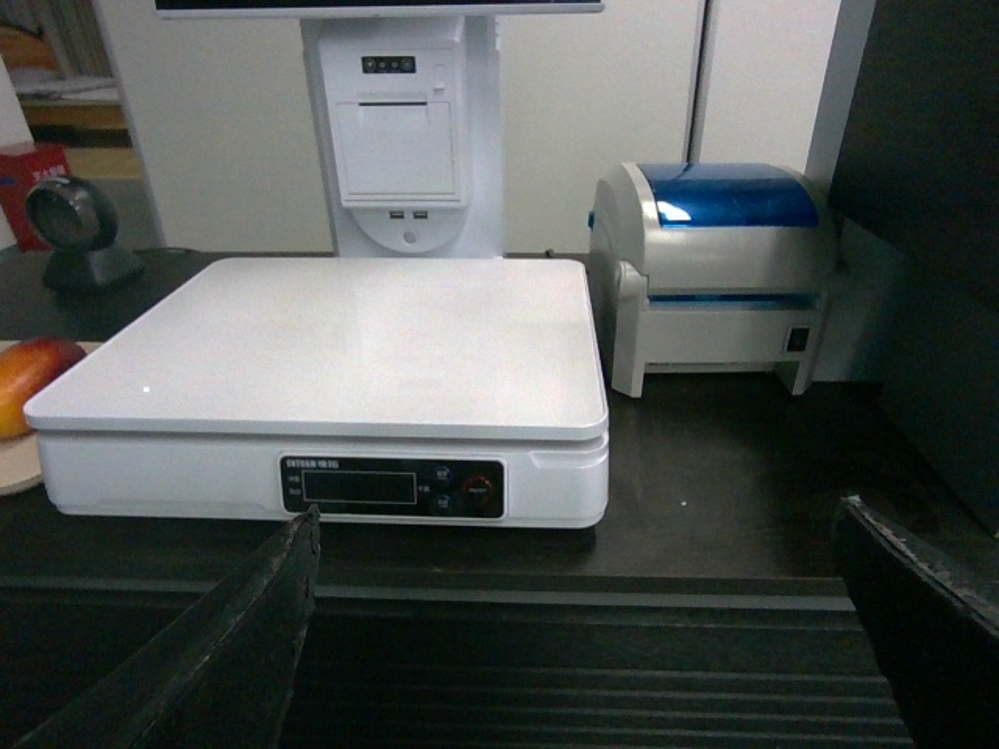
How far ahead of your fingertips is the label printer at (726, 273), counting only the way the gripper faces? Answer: 39.5 cm or so.
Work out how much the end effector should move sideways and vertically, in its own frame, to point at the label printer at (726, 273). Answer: Go 14.9 cm right and 9.6 cm down.
